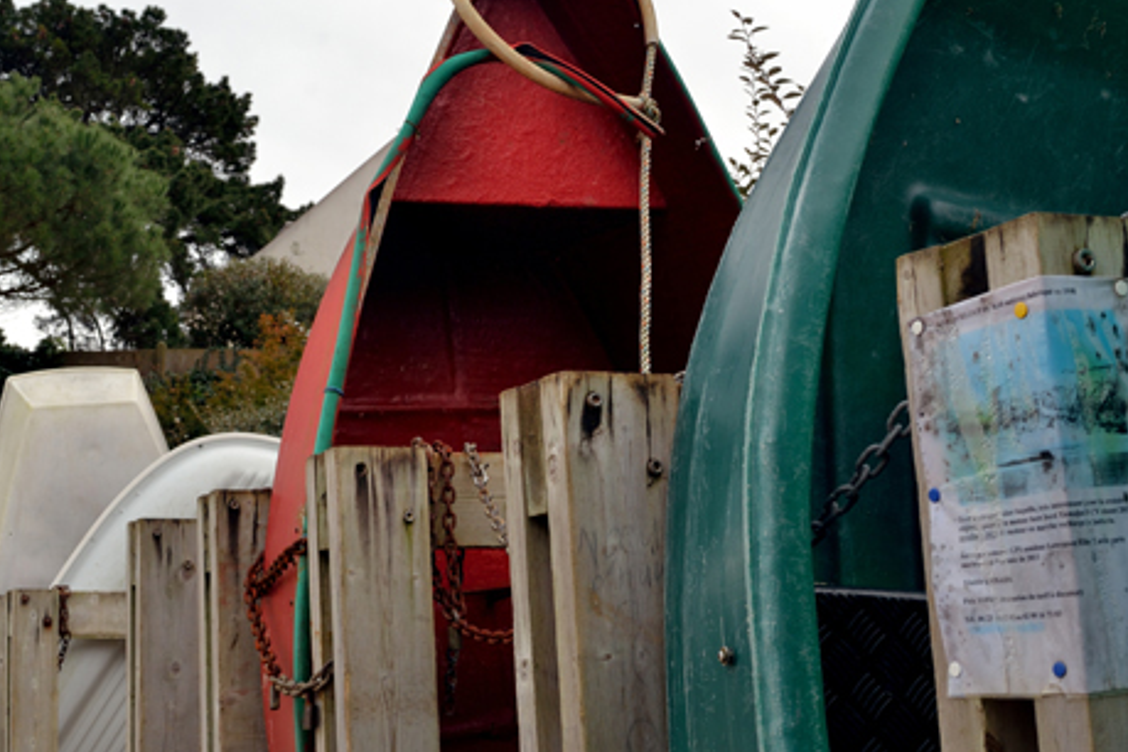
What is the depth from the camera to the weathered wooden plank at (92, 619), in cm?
393.4
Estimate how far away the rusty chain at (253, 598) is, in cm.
246.0
